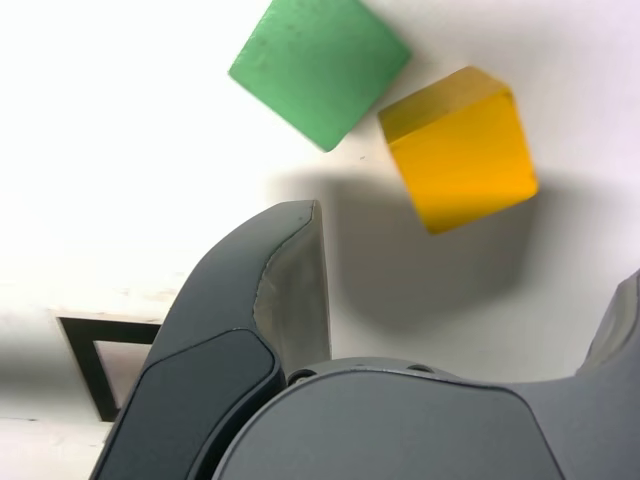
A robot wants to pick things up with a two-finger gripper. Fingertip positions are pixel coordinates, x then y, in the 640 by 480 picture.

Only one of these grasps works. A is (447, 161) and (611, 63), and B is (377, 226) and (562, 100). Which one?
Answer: B

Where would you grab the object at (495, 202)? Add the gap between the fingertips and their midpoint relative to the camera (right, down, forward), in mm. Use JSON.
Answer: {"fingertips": [[371, 175], [525, 102]], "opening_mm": 62, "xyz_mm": [50, -39, 153]}

